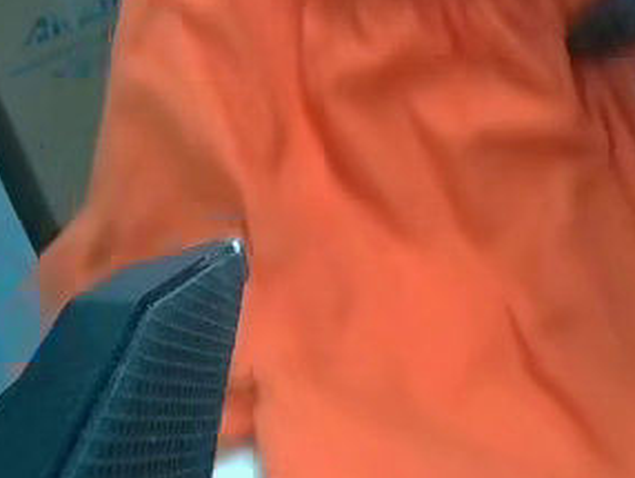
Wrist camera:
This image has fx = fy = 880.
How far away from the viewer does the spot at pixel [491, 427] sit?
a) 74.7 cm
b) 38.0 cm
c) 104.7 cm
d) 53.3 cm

b

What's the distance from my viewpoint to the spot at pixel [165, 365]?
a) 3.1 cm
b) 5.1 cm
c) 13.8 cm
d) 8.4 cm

d

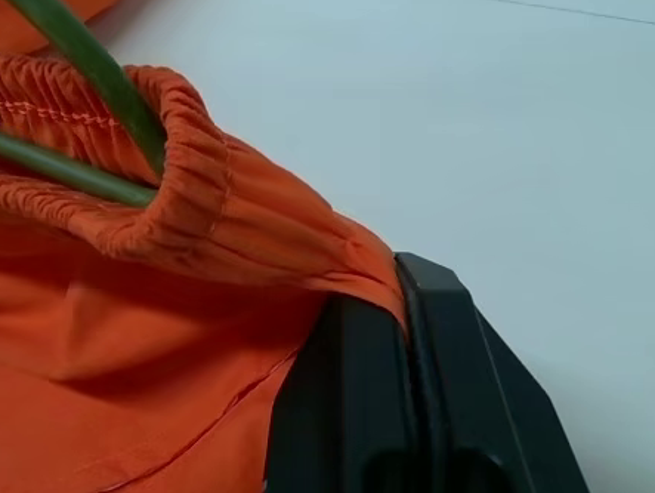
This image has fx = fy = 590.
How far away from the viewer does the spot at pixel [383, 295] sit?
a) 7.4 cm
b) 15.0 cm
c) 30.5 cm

a

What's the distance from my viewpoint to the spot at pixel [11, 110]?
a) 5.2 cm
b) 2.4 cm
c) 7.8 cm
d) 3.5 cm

c

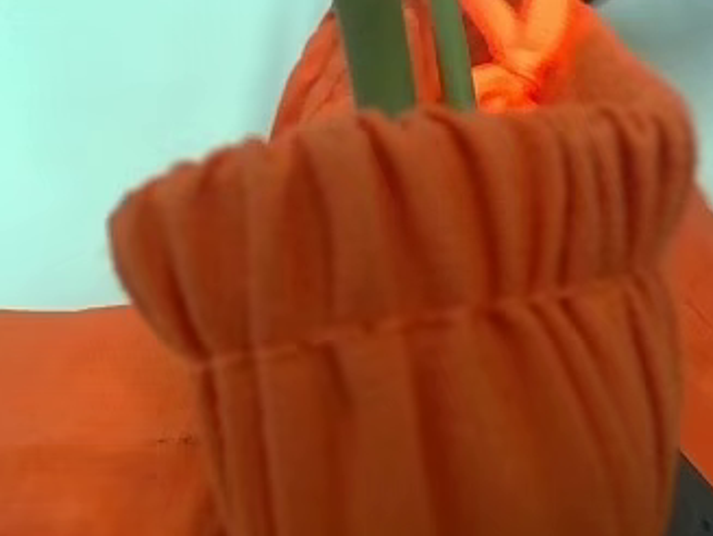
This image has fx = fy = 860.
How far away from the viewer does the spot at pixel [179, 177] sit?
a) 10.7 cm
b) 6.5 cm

b

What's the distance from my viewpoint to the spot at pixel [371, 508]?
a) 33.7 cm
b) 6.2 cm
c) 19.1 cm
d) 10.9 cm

b

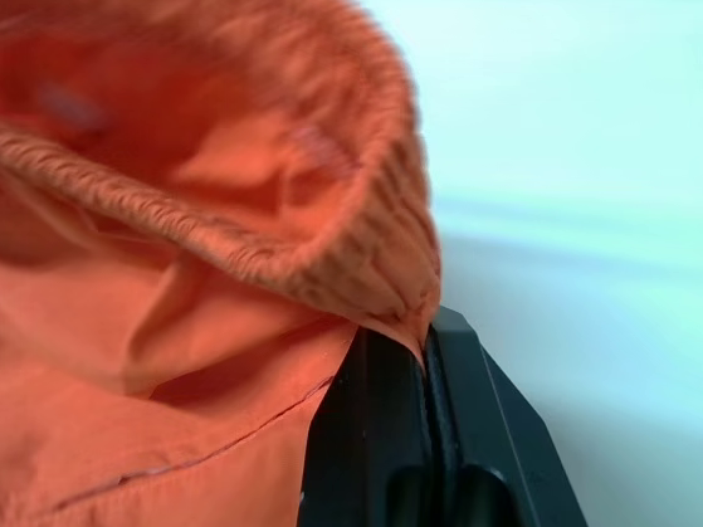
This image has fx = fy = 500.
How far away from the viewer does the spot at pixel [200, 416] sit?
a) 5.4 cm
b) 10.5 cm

b

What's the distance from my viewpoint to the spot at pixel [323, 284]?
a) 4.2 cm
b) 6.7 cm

b

